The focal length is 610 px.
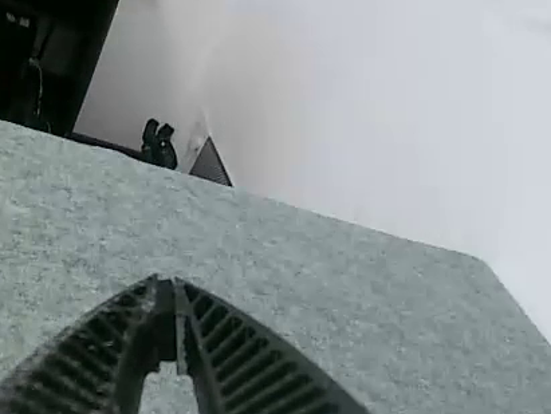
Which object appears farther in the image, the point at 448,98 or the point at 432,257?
the point at 448,98

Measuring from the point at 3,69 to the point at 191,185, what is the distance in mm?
969

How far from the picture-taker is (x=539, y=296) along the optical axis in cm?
58.1

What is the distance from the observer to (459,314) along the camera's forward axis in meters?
0.515

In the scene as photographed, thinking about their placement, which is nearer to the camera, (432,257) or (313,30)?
(432,257)

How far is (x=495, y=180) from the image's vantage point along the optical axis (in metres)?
0.634

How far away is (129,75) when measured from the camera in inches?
54.15

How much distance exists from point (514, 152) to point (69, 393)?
592 mm

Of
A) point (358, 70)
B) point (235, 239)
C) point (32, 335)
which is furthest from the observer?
point (358, 70)

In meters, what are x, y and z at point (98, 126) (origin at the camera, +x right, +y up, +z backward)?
(-0.425, 0.194, -1.431)

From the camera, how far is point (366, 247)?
54.2cm

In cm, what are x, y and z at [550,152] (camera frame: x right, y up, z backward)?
(25.0, 5.0, -58.5)

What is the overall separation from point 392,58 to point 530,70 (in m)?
0.208

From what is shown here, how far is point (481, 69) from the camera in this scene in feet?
2.173

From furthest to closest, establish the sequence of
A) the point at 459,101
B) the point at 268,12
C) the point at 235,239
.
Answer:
the point at 268,12 → the point at 459,101 → the point at 235,239

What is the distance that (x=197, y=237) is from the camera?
17.40 inches

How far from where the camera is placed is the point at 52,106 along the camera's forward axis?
1.374 metres

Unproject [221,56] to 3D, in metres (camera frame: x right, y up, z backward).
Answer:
(-0.110, 0.310, -1.246)

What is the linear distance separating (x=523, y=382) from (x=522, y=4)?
1.212 feet

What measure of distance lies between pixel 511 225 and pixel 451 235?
0.239ft

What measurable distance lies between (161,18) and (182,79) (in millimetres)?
141

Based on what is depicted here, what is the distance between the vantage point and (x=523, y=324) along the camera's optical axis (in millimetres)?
546

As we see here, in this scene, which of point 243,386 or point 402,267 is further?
point 402,267
